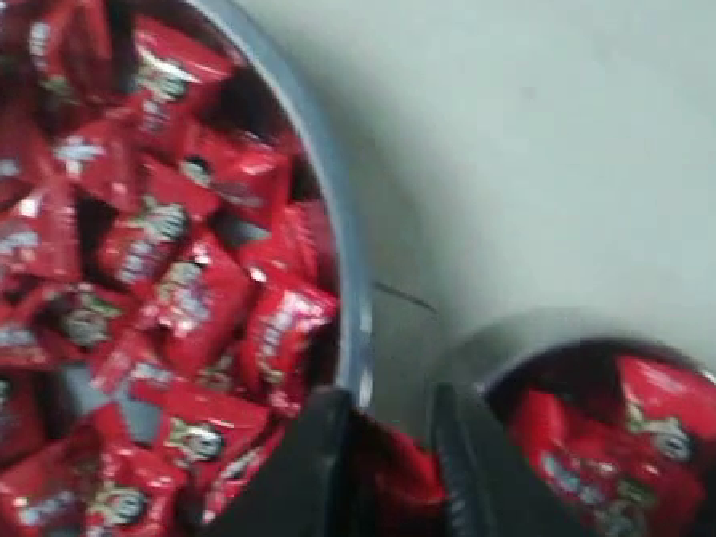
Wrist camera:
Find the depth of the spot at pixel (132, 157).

8.9 in

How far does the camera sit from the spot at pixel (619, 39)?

9.4 in

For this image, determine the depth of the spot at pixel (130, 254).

8.9 in

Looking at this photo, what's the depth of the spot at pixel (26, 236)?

8.9 in

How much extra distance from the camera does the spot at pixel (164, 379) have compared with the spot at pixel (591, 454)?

2.5 in

